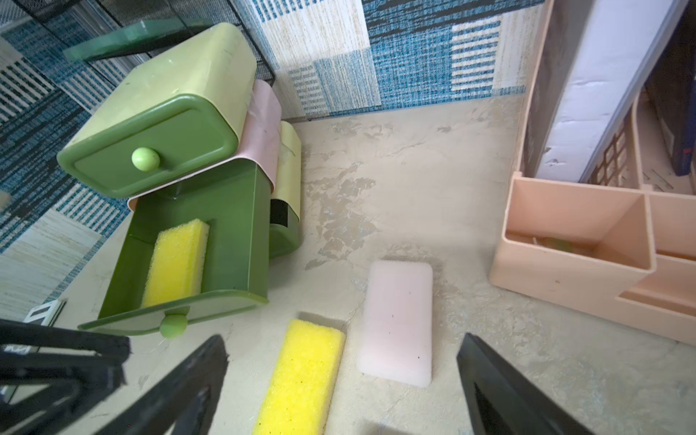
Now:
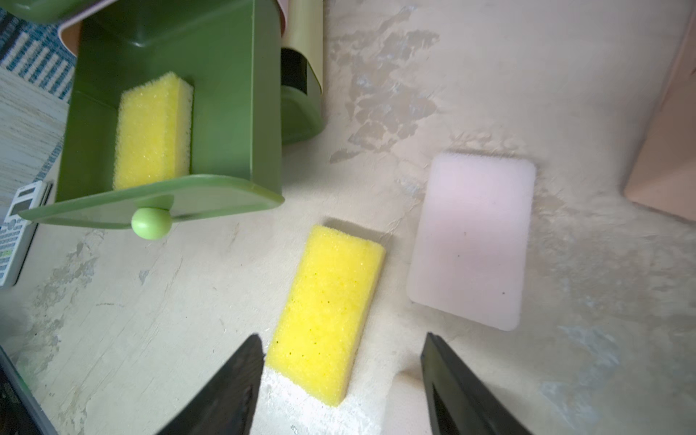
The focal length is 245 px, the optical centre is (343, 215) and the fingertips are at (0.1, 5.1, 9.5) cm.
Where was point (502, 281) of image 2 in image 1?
[417, 348]
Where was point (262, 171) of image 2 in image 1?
[255, 283]
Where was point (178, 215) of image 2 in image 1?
[192, 318]
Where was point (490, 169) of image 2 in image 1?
[405, 269]
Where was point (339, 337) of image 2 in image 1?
[309, 411]
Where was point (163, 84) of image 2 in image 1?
[190, 226]
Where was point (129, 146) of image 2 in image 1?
[159, 270]
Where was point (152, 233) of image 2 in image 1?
[173, 333]
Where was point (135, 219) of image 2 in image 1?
[163, 323]
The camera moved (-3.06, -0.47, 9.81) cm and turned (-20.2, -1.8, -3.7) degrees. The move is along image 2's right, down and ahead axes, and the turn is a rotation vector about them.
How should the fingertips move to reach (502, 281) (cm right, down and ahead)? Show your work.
In image 1: (417, 348)
Lens distortion: small
Without the rotation = (417, 348) rotated by (20.2, 1.8, 3.7) degrees = (411, 255)
Parallax in x = 411 - 502 = -91 px
Pixels from centre = 411 - 343 = 68 px
Depth = (focal length * move right - pixels from centre * move ahead) / parallax = (245 * (-3.06) - 68 * 9.81) / (-91) = (-749.7 - 667.08) / (-91) = -1416.78 / (-91) = 15.6 cm
Right of the camera ~ 10.2 cm
Down from the camera ~ 3.9 cm
From the fingertips = (right, down, depth) - fingertips = (10.2, 3.9, 15.6) - (0.1, 5.1, 9.5) = (10.1, -1.2, 6.1) cm
Between the fingers? no
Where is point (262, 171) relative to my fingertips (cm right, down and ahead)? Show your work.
In image 1: (255, 283)
Lens distortion: small, but non-square pixels can throw off triangulation
Depth by eye ~ 15.7 cm
Right of the camera ~ -5.2 cm
Down from the camera ~ -2.6 cm
From the fingertips = (right, down, depth) - fingertips = (-5.2, -2.6, 15.7) - (0.1, 5.1, 9.5) = (-5.3, -7.7, 6.2) cm
Between the fingers? no
